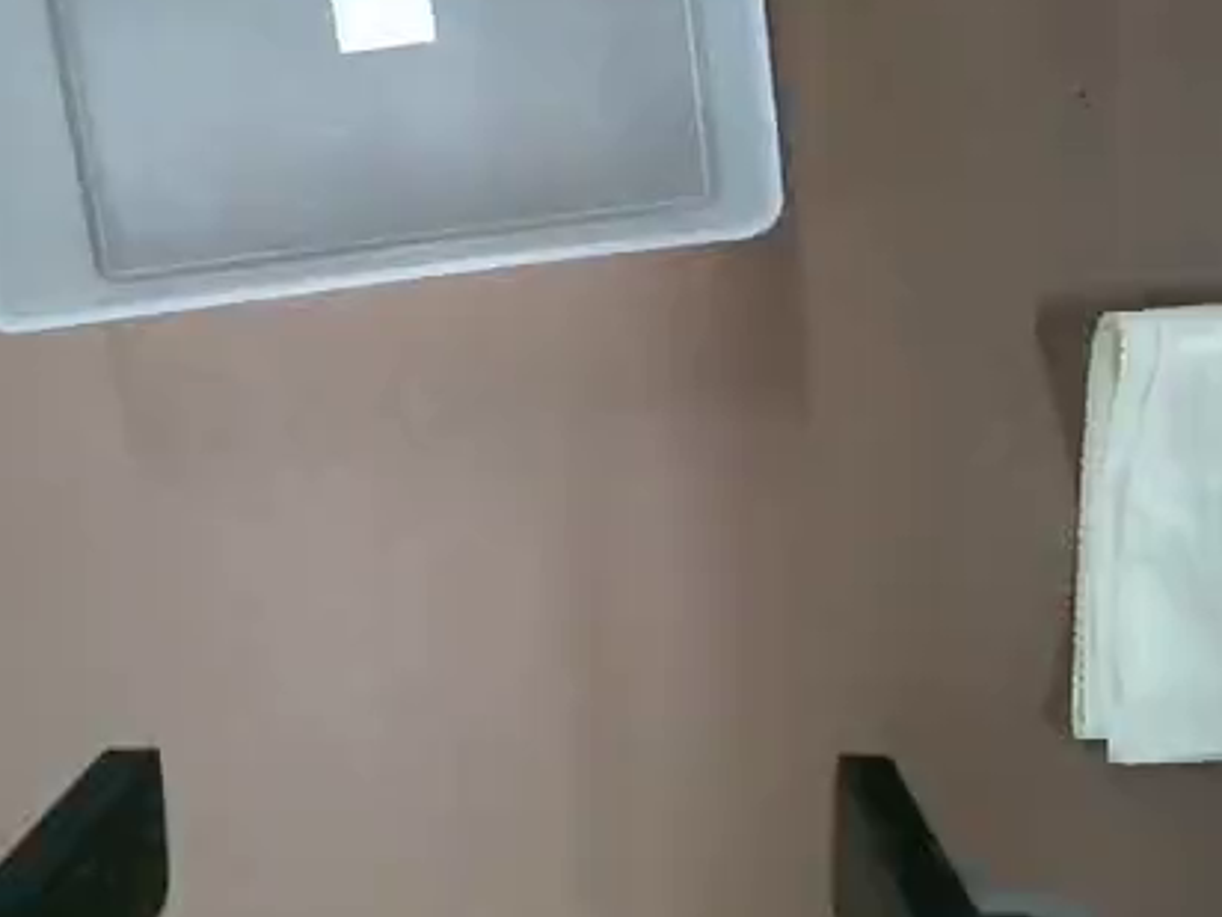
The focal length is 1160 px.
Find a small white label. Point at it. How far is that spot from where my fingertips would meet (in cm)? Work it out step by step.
Where the fingertips would meet: pixel (507, 773), depth ≈ 15.6 cm
Small white label: pixel (384, 7), depth ≈ 53.4 cm
Ahead = object depth - fingertip depth = 53.4 - 15.6 = 37.8 cm
Right of the fingertips ≈ -7.7 cm
Down from the fingertips ≈ -23.3 cm
Total distance = √(ahead² + right² + down²) = √(37.8² + (-7.7)² + (-23.3)²) = 45.1 cm
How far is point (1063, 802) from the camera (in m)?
0.588
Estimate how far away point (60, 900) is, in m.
0.113
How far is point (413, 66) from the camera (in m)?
0.538
